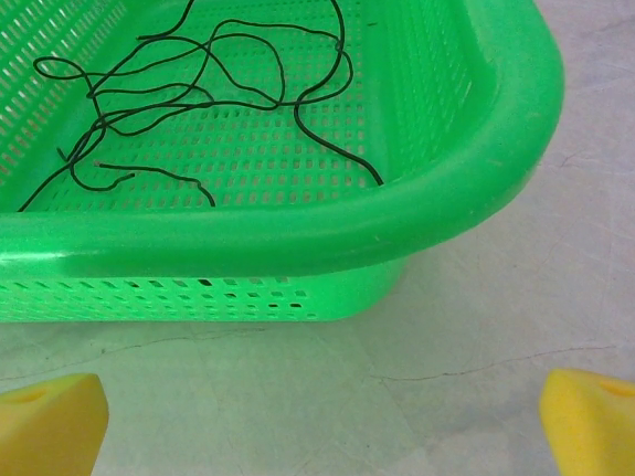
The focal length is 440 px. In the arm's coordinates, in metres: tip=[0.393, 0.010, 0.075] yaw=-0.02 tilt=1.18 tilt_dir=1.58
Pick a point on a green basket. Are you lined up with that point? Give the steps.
Green basket: pixel (451, 103)
Where the gripper would land if lowered vertically: (339, 466)
Gap right in the image ≈ 0.044 m
Gap up in the image ≈ 0.086 m
Image right, in the arm's axes = (cos(yaw), sin(yaw)) = (cos(-0.02), sin(-0.02)) = (1.000, -0.020)
Image up, in the arm's axes = (-sin(yaw), cos(yaw)) = (0.020, 1.000)
Move = gap right × image right + gap up × image up = 0.044 × (1.000, -0.020) + 0.086 × (0.020, 1.000) = (0.046, 0.085) m
Target = tip + move = (0.393, 0.010) + (0.046, 0.085) = (0.439, 0.095) m
Length of the move = √(0.046² + 0.085²) = 0.097 m
Lined up (within 0.02 m)? 0.097 ≥ 0.02, so no
